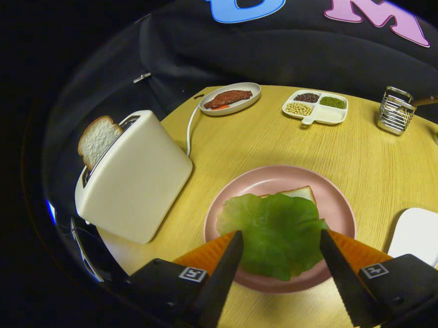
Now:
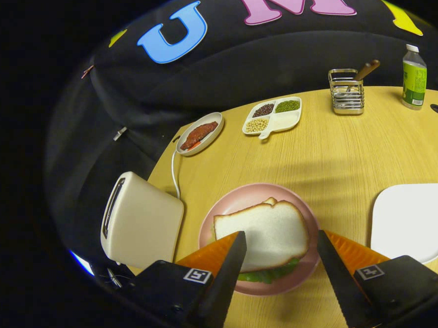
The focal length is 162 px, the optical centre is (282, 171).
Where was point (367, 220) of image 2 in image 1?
[388, 232]
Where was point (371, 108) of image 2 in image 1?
[408, 134]
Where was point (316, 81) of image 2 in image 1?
[365, 89]
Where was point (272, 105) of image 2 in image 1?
[316, 96]
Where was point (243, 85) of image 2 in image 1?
[294, 67]
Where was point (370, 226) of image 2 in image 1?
[391, 238]
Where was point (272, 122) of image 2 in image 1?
[316, 112]
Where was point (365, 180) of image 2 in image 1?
[393, 195]
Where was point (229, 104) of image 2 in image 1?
[270, 80]
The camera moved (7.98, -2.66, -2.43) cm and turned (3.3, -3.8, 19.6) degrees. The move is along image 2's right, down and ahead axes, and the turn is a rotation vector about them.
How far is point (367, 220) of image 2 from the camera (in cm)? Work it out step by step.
Same point in image 1: (388, 232)
Lens distortion: too large to triangulate
Depth ~ 20.1 cm
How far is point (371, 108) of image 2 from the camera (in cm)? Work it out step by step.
Same point in image 1: (408, 134)
Lens distortion: too large to triangulate
Depth ~ 34.7 cm
